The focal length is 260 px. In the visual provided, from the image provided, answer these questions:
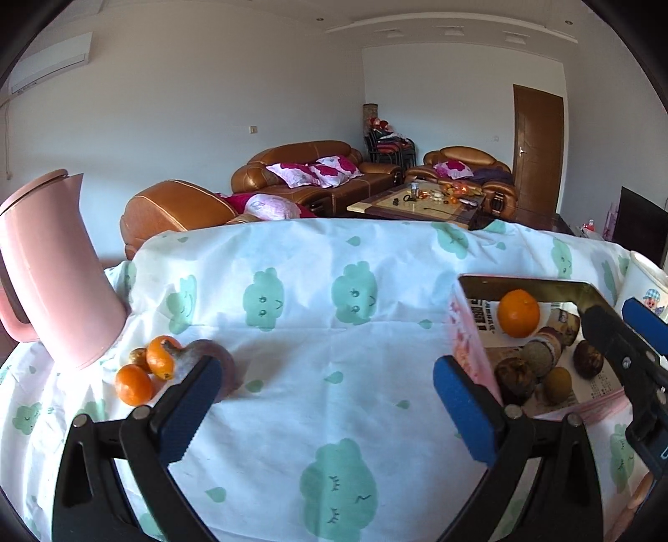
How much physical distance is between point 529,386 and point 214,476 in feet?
0.727

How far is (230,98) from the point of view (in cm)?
196.8

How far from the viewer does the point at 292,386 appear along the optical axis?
0.595 ft

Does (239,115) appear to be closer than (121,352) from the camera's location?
No

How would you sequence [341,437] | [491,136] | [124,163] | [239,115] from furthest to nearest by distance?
[491,136] > [239,115] > [124,163] > [341,437]

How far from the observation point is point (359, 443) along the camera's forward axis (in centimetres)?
13.8

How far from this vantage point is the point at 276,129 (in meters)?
2.569

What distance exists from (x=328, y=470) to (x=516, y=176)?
454.5cm

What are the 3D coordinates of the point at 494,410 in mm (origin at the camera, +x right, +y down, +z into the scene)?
(56, 42, 64)

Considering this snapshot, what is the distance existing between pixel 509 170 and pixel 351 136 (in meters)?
2.546

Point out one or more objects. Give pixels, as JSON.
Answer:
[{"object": "dull round plum", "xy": [218, 352]}]

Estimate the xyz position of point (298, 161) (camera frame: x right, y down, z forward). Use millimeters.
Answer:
(-307, -1374, 2592)

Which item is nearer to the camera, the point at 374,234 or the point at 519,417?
the point at 519,417

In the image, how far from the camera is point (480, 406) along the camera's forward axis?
0.067 m

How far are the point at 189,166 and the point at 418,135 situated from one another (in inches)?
139.21

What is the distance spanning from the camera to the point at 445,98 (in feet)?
9.719

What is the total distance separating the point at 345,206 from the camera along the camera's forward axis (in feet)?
7.729

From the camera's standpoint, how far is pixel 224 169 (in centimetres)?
226.3
